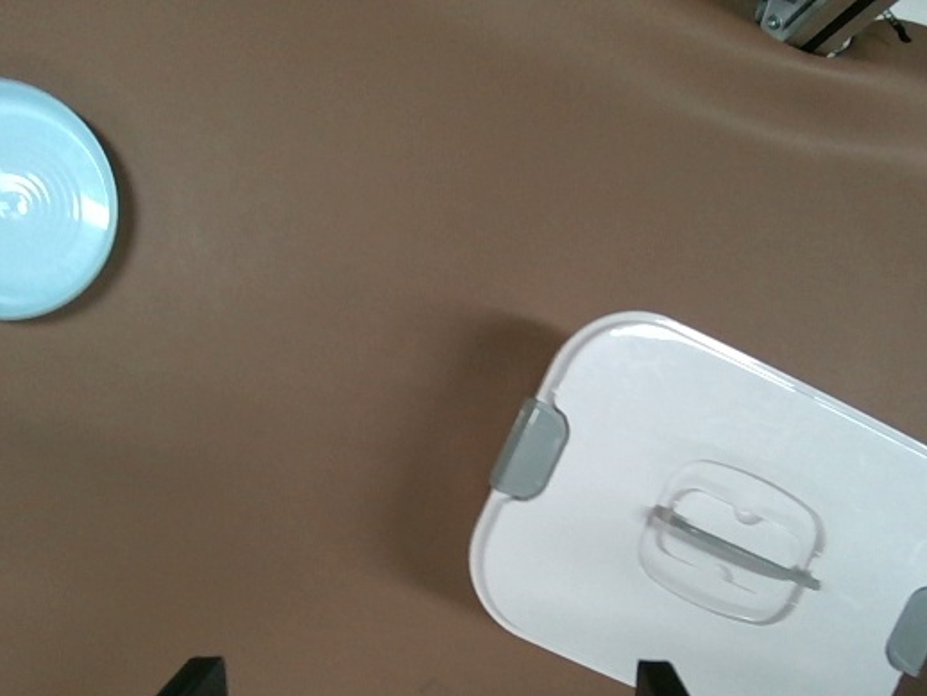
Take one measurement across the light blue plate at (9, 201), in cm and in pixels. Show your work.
Actual size ≈ 18.6 cm
Opposite edges: (7, 81), (7, 319)
Size in the image = 319 - 81 = 238 px
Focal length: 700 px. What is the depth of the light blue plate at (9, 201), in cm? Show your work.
Distance = focal length · actual size / size in the image = 700 · 18.6 / 238 = 54.7 cm
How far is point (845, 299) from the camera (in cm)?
61.4
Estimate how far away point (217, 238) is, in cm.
57.8
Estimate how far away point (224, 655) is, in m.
0.610
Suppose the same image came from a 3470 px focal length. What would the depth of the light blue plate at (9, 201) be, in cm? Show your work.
Distance = focal length · actual size / size in the image = 3470 · 18.6 / 238 = 271.2 cm
